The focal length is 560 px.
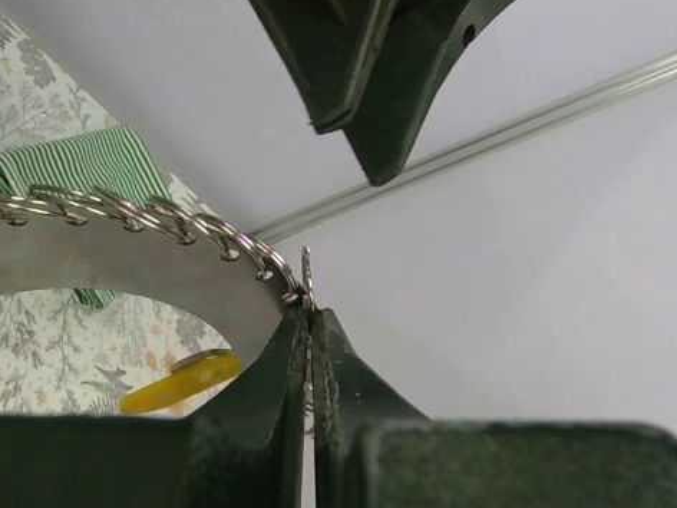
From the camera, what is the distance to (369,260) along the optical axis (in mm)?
1005

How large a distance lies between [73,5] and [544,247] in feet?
2.461

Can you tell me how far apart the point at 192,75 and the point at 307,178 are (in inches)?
11.45

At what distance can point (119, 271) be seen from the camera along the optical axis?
0.137 meters

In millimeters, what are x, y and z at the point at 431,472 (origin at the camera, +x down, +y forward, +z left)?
(13, 33, -5)

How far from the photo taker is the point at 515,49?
0.870 metres

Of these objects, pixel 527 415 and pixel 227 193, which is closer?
pixel 527 415

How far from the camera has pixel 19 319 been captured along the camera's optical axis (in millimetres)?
515

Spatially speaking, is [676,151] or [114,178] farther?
[676,151]

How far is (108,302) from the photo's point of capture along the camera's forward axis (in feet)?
2.015

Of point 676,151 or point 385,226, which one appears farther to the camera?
point 385,226

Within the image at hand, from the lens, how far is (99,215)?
0.125 meters

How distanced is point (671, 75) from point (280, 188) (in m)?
0.674

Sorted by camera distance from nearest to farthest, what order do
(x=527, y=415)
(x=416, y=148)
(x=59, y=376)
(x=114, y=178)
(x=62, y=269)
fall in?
(x=62, y=269) < (x=59, y=376) < (x=114, y=178) < (x=527, y=415) < (x=416, y=148)

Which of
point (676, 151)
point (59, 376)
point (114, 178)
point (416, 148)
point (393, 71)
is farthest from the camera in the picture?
point (416, 148)

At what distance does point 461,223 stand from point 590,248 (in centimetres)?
20.8

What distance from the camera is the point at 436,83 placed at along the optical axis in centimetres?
21.4

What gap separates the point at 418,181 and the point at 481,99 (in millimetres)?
183

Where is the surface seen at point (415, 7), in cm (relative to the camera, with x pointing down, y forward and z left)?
(-10.0, 22.8, -3.1)

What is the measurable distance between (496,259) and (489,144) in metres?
0.223

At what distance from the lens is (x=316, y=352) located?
0.116 m

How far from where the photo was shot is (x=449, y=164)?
3.332ft

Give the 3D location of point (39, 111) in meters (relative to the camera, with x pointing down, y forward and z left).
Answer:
(-0.168, 0.642, 0.353)
